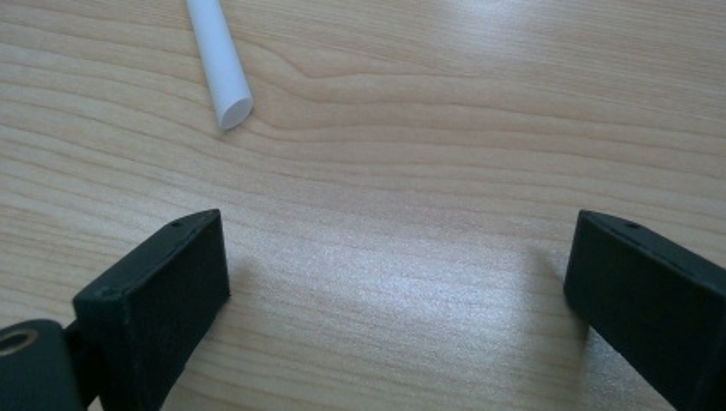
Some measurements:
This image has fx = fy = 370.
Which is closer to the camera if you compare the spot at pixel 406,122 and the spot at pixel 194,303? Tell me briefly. The spot at pixel 194,303 is closer.
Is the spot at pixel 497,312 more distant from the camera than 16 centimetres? No.
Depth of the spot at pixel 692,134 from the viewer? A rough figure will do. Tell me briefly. Roughly 12 centimetres from the viewpoint.
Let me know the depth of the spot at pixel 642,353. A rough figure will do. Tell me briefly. 7 centimetres.
